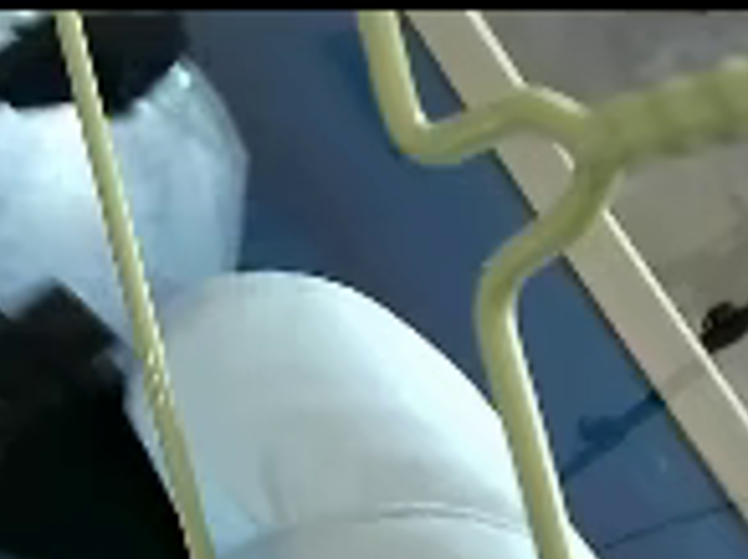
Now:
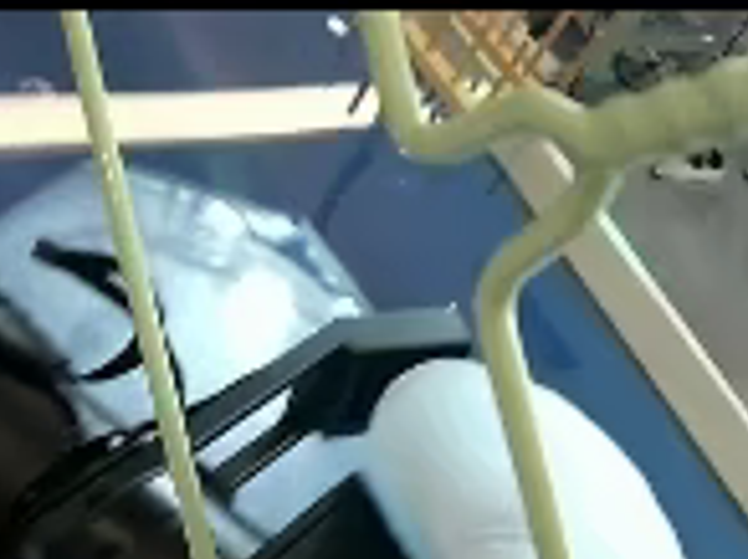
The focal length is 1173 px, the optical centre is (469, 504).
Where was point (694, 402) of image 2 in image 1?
[539, 182]
